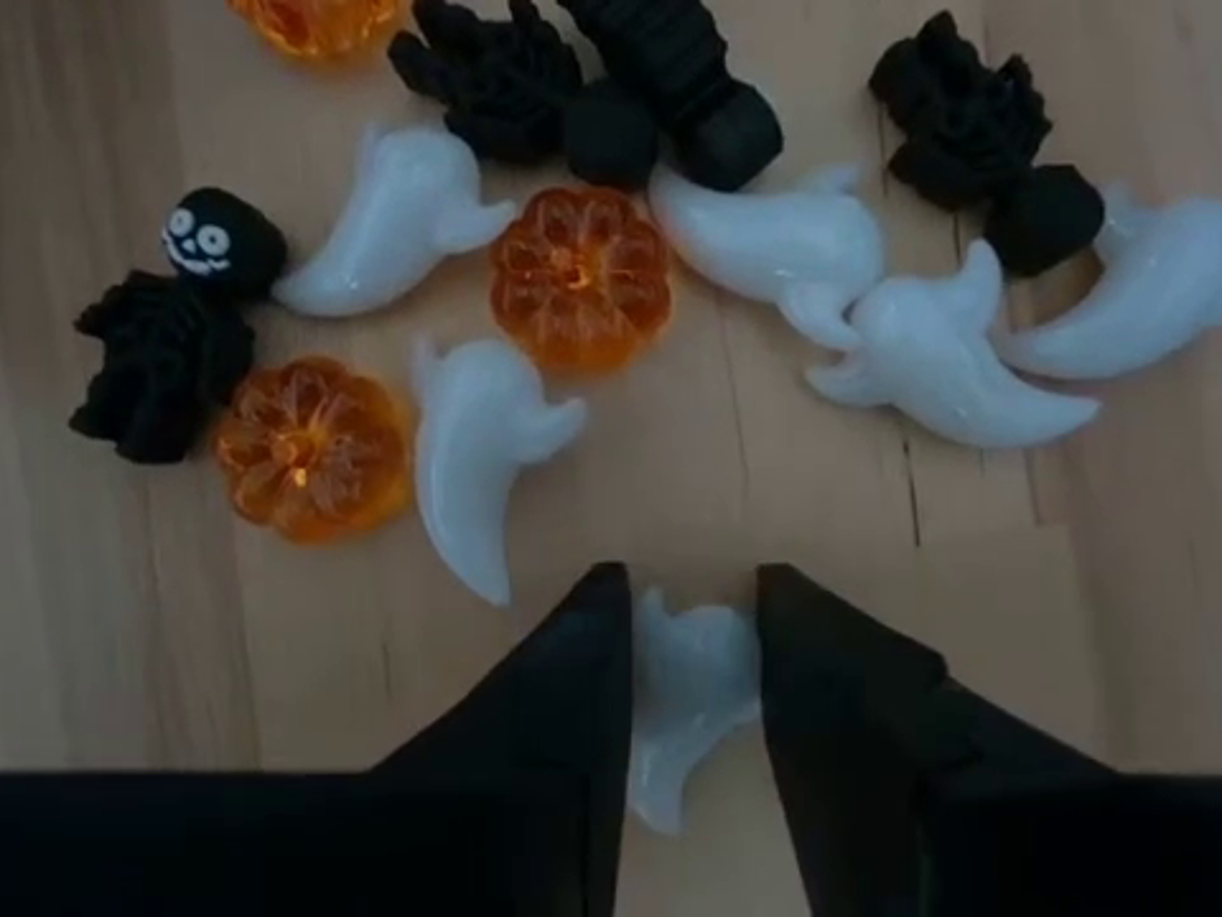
Q: What's the grasp width for the orange faceted pumpkin near 584,258?
A: 0.022 metres
Q: Give me the range from the camera to the orange faceted pumpkin near 584,258.
A: 0.103 metres
Q: What's the distance from my viewpoint to the orange trinket near 322,39?
A: 0.106 metres
